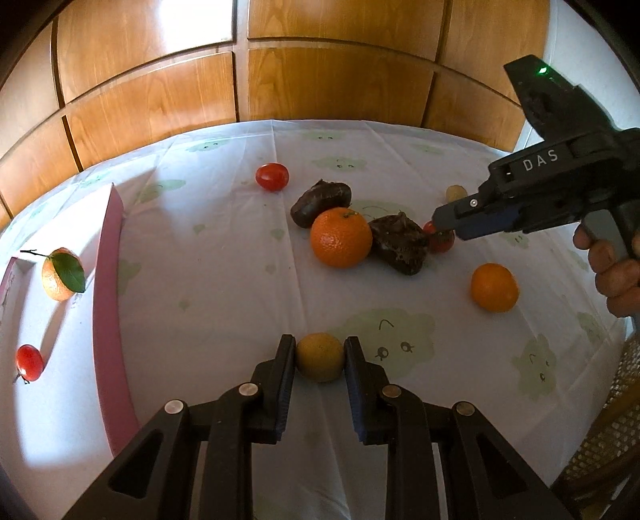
From where this photo was taken, how far away is the white tablecloth at (x=224, y=288)? Round it.
=> The camera is 14 cm from the white tablecloth at (x=224, y=288).
From where this photo was taken, how far away is the yellow fruit at (x=319, y=362)? Round it.
=> The camera is 10 cm from the yellow fruit at (x=319, y=362).
From where this photo was taken, how far away is the point at (x=267, y=333)? Round it.
=> The camera is 13 cm from the point at (x=267, y=333).
From where this photo was taken, how far away is the point at (x=159, y=97)? Round it.
=> The camera is 27 cm from the point at (x=159, y=97).
From where this photo was taken, how far away is the point at (x=376, y=99)? Round it.
=> The camera is 37 cm from the point at (x=376, y=99).
From where this photo was taken, how far away is the point at (x=329, y=274)? Round it.
=> The camera is 16 cm from the point at (x=329, y=274).
depth from camera for the point at (x=224, y=278)
Round it.
=> It's 15 cm away.
